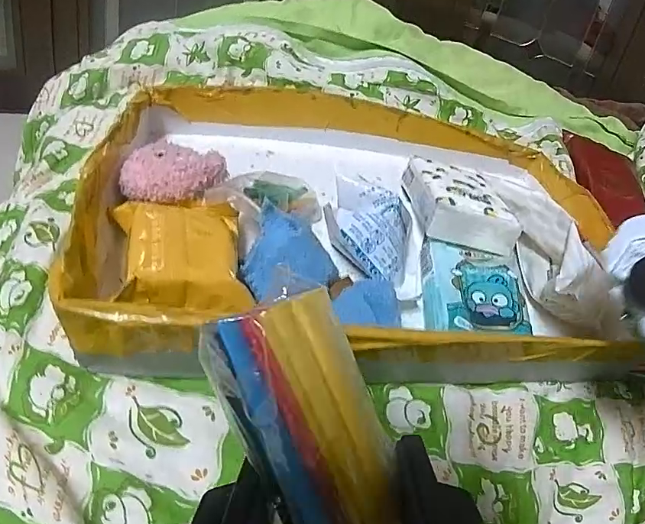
| closest to lens, the spot at (70, 19) or the green-and-white frog quilt @ (33, 461) | green-and-white frog quilt @ (33, 461) |
| estimated depth of the yellow tray @ (492, 350) (m) | 0.179 |
| range to the spot at (81, 3) (m) | 1.005 |
| the spot at (73, 36) range from camera (m) | 1.066 |
| 3D dist the green-and-white frog quilt @ (33, 461) to the yellow tray @ (492, 350) (m) | 0.185 |
